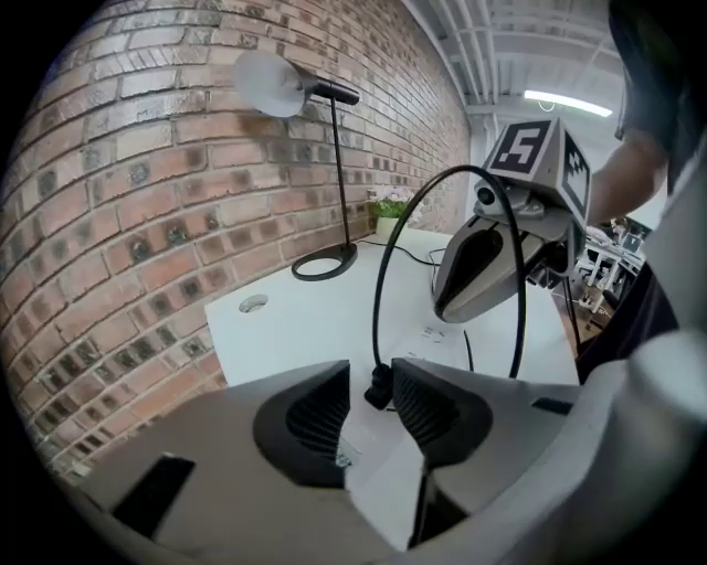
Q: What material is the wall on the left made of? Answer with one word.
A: Brick
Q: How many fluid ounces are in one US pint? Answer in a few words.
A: 16 US fluid ounces
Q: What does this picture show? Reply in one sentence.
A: A fisheye view shows a gripper holding a black cable over a white table, with another gripper bearing black-and-white markers, a desk lamp and a potted plant beside a brick wall.
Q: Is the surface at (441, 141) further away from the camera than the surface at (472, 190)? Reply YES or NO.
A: NO
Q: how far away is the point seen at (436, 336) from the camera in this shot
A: 208 millimetres
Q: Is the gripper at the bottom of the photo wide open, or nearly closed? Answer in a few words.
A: Nearly closed, around a cable
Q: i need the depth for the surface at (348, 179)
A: 495 millimetres
